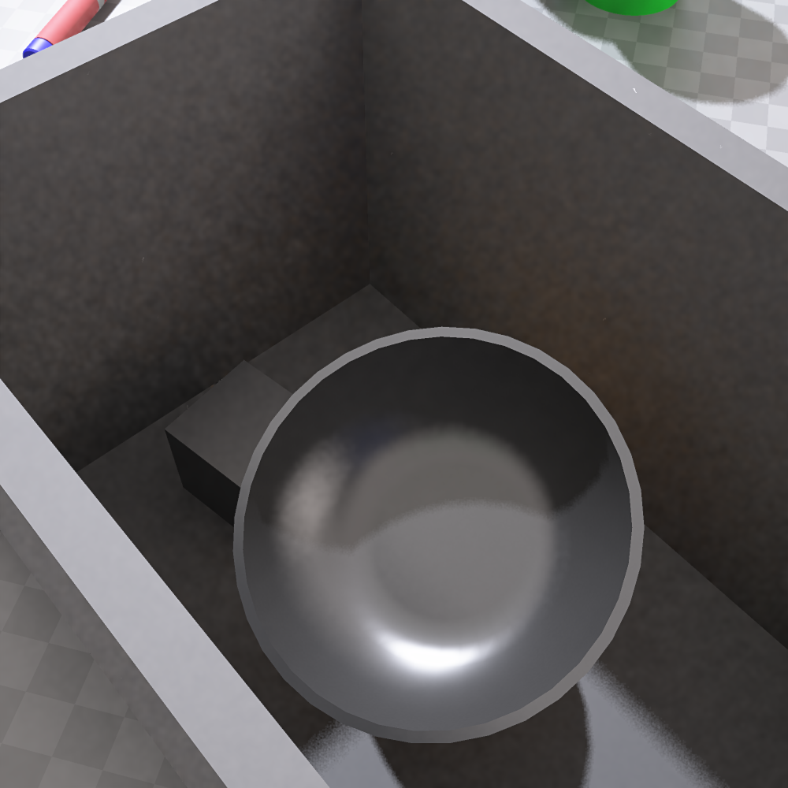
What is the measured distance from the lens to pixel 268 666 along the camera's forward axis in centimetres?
36.3

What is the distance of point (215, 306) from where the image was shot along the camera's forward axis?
403 millimetres

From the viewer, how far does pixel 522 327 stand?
0.39 metres

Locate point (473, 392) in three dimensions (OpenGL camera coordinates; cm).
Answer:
(2.3, 0.1, -30.6)

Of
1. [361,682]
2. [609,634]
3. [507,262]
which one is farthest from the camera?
[507,262]

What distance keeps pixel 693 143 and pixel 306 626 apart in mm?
169

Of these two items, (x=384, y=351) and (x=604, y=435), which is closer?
(x=604, y=435)

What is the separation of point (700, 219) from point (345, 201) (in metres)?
0.17

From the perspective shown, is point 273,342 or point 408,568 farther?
point 273,342

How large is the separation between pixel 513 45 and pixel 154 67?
0.351 feet

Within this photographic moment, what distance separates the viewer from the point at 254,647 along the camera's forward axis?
14.44 inches

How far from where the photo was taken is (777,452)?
31.2 cm

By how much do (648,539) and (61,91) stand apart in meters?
0.26

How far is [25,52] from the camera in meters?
0.55

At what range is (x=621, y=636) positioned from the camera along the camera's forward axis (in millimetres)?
369

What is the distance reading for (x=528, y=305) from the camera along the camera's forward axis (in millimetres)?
375

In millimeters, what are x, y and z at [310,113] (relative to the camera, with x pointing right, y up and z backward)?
(-30, 100, -370)
